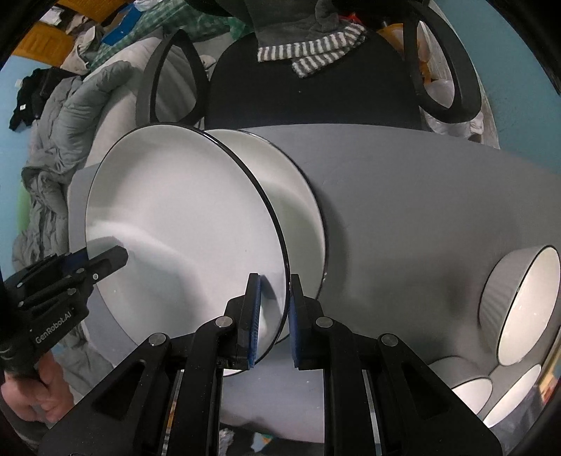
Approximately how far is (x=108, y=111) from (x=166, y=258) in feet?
2.742

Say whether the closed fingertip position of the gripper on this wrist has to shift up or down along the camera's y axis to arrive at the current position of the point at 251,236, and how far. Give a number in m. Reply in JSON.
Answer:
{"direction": "up", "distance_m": 0.032}

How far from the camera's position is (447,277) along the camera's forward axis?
13.6cm

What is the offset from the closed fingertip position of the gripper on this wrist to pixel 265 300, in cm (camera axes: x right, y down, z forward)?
(-0.4, 0.4, -1.3)

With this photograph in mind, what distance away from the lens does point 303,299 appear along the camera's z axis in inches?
3.72

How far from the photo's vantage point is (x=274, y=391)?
0.188 m

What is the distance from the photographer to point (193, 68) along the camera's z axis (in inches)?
15.65

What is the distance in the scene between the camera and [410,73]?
11.58 inches

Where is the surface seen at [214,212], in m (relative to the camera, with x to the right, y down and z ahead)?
(-0.035, -0.009, 0.126)

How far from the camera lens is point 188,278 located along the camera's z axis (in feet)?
0.466

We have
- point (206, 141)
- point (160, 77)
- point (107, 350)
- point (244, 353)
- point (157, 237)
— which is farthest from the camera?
point (160, 77)

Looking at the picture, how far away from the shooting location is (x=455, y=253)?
0.437ft

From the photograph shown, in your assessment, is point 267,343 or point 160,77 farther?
point 160,77

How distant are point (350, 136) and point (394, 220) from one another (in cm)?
7.5

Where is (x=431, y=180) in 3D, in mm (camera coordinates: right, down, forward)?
(130, -39, 136)

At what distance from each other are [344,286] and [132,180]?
0.612 ft

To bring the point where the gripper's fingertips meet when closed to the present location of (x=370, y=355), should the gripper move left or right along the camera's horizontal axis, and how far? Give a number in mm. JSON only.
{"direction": "right", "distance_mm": 35}

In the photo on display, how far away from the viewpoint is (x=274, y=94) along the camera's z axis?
15.26 inches

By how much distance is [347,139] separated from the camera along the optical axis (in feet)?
0.504

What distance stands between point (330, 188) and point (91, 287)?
189 mm

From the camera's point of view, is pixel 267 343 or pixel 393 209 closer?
pixel 267 343

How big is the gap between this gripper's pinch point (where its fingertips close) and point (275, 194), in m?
0.058

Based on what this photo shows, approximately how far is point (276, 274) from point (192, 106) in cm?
105.0

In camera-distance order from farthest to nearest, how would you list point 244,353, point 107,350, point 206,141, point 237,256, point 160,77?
1. point 160,77
2. point 107,350
3. point 237,256
4. point 206,141
5. point 244,353

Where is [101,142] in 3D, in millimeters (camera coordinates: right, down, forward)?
(-646, -324, 575)

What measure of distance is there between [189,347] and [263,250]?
6.4 centimetres

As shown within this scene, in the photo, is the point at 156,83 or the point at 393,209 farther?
the point at 156,83
